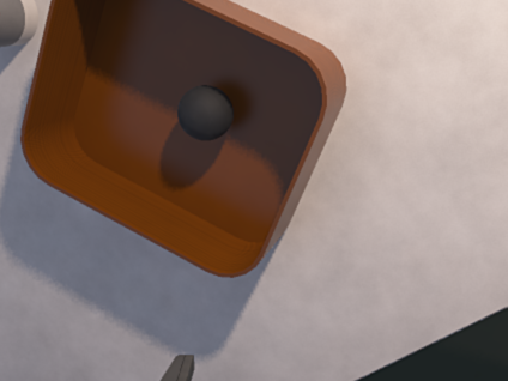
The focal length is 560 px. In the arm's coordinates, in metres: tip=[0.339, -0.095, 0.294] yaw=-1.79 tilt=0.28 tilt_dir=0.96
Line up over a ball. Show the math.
Ball: pixel (205, 113)
Spot straight below the gripper: (428, 129)
Error right in the image ≈ -0.158 m
Error up in the image ≈ 0.012 m
Image right, in the arm's axes = (cos(yaw), sin(yaw)) = (cos(-1.79), sin(-1.79)) = (-0.217, -0.976)
Image up, in the arm's axes = (-sin(yaw), cos(yaw)) = (0.976, -0.217)
Move = error right × image right + error up × image up = -0.158 × (-0.217, -0.976) + 0.012 × (0.976, -0.217) = (0.046, 0.152) m
Goal = tip + move = (0.339, -0.095) + (0.046, 0.152) = (0.385, 0.057) m
Length of the move = √(0.046² + 0.152²) = 0.159 m
Lined up already (within 0.02 m)? 0.159 ≥ 0.02, so no
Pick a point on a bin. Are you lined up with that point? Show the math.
Bin: pixel (132, 96)
Spot straight below the gripper: (428, 129)
Error right in the image ≈ -0.245 m
Error up in the image ≈ 0.014 m
Image right, in the arm's axes = (cos(yaw), sin(yaw)) = (cos(-1.79), sin(-1.79)) = (-0.217, -0.976)
Image up, in the arm's axes = (-sin(yaw), cos(yaw)) = (0.976, -0.217)
Move = error right × image right + error up × image up = -0.245 × (-0.217, -0.976) + 0.014 × (0.976, -0.217) = (0.067, 0.236) m
Goal = tip + move = (0.339, -0.095) + (0.067, 0.236) = (0.406, 0.141) m
Length of the move = √(0.067² + 0.236²) = 0.245 m
Lined up (within 0.02 m)? 0.245 ≥ 0.02, so no
